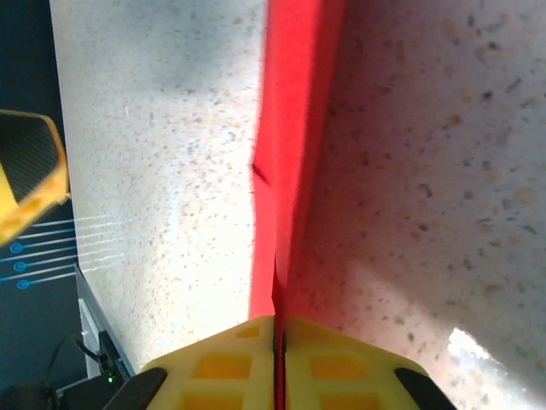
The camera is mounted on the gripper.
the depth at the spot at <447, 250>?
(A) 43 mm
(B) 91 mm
B
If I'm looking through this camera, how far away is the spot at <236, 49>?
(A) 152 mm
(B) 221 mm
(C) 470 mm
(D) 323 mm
A
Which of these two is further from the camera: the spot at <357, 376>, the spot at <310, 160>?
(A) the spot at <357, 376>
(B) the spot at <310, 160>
B
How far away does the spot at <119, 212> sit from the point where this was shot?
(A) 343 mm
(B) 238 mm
A
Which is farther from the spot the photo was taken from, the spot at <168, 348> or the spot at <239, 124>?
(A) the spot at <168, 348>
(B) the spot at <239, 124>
A
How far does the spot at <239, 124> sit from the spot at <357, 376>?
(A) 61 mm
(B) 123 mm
B
